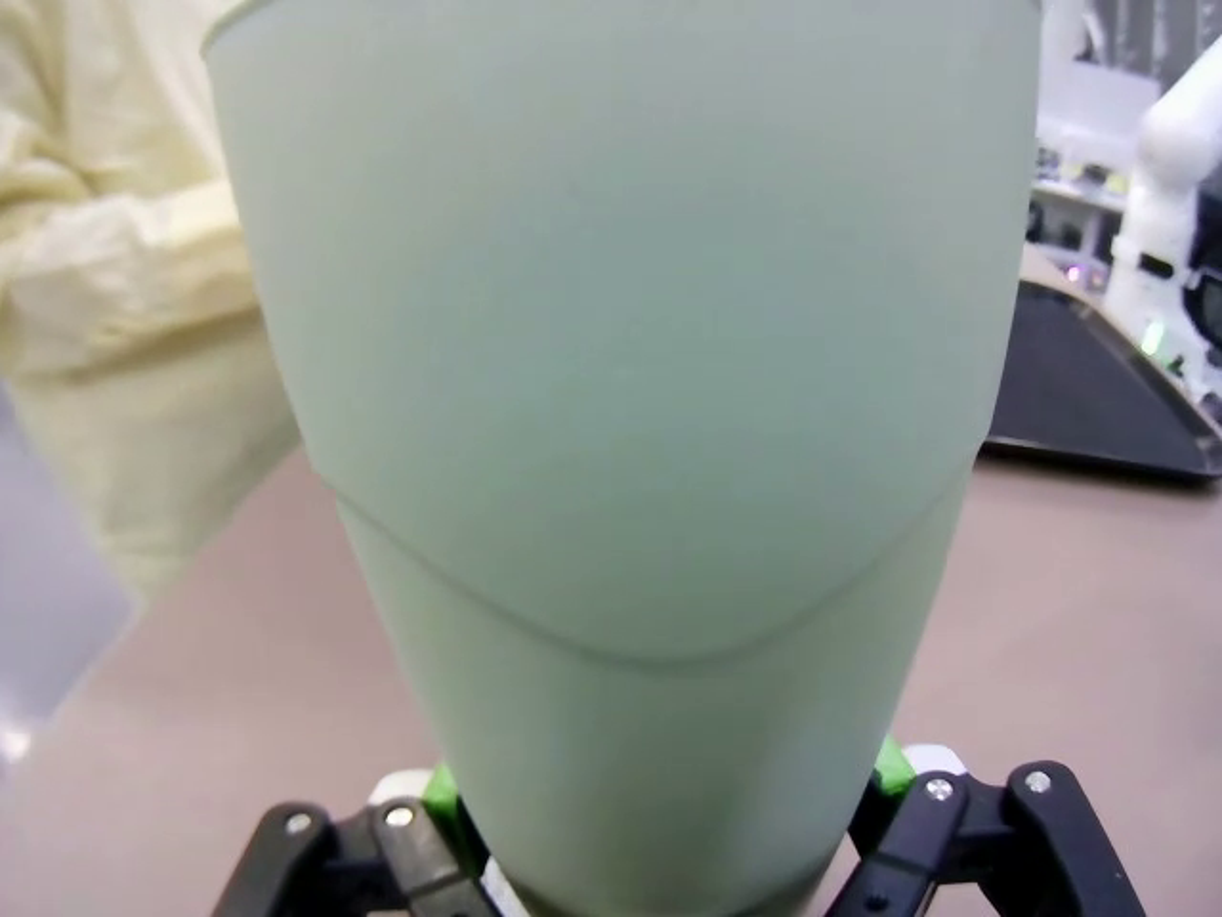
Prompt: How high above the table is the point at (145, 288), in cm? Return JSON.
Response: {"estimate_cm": 6.8}

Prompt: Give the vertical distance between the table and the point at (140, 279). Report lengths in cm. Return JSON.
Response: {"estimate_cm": 7.5}

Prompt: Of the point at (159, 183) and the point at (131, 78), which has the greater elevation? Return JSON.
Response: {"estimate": "point at (131, 78)"}

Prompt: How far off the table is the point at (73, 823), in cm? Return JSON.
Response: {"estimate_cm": 0.0}

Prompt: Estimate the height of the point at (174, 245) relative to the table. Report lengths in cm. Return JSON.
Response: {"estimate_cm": 9.1}

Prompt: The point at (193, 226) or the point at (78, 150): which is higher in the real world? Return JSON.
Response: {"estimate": "point at (78, 150)"}

